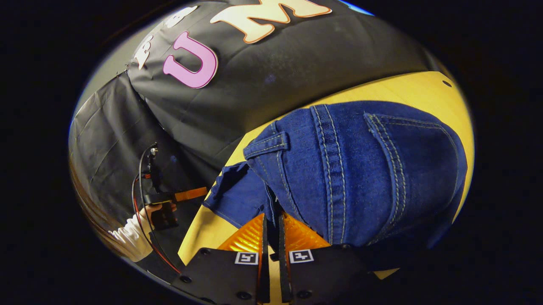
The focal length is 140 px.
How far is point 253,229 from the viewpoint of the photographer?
0.328 feet

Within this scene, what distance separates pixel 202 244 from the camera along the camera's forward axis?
0.788 ft

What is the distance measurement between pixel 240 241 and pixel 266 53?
493mm

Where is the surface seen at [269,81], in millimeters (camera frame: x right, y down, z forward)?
(-8, -283, 392)

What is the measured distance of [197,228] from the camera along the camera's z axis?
306 millimetres

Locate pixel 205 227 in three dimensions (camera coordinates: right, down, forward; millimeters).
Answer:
(-182, 222, 291)

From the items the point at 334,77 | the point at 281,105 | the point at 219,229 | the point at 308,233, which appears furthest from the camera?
the point at 281,105

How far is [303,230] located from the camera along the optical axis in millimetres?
96

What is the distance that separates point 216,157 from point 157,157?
41.5 centimetres

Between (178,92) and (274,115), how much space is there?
1.501 ft

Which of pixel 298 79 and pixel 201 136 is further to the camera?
pixel 201 136

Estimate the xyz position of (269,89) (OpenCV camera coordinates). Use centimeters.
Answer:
(-0.8, -26.0, 41.7)

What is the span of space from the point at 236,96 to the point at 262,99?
0.340 ft

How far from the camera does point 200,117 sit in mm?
548

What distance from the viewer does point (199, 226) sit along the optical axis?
1.016ft

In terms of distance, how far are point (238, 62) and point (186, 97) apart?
0.29 m

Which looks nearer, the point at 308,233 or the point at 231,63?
the point at 308,233

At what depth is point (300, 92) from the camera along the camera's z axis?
409 mm

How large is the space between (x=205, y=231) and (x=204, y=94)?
0.55 meters

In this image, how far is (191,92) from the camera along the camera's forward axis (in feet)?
1.45

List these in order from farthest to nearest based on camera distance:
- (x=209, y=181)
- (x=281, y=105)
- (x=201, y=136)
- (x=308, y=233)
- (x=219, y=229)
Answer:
1. (x=209, y=181)
2. (x=201, y=136)
3. (x=281, y=105)
4. (x=219, y=229)
5. (x=308, y=233)

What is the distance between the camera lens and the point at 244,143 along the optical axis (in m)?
0.56
